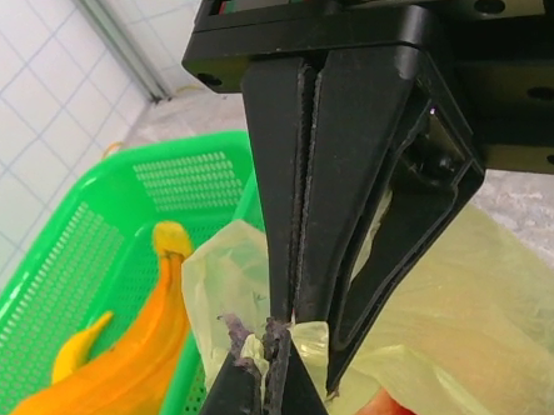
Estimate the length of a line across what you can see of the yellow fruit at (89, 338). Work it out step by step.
Actual size ~ 8.3 cm
Edges: (51, 376), (112, 316)
Apparent size = sqrt((112 - 51)**2 + (376 - 316)**2) = 86 px
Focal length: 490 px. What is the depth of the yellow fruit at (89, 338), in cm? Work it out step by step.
Depth = focal length * actual size / apparent size = 490 * 8.3 / 86 = 47.3 cm
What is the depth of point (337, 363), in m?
0.120
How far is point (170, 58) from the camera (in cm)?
87.1
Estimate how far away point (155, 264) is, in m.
0.564
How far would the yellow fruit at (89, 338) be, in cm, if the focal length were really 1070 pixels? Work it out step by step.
Depth = focal length * actual size / apparent size = 1070 * 8.3 / 86 = 103.3 cm
